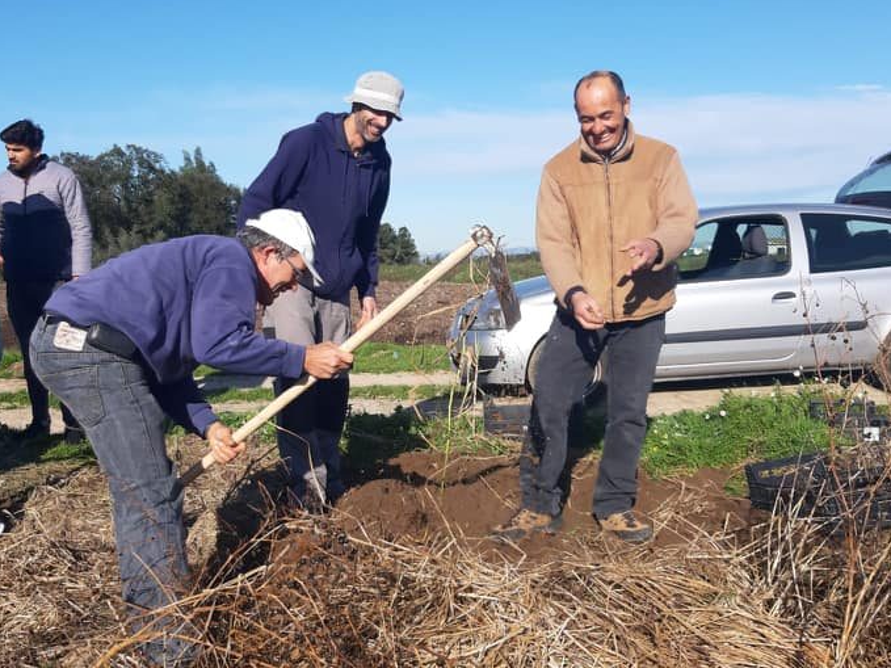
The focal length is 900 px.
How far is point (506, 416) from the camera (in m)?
5.684
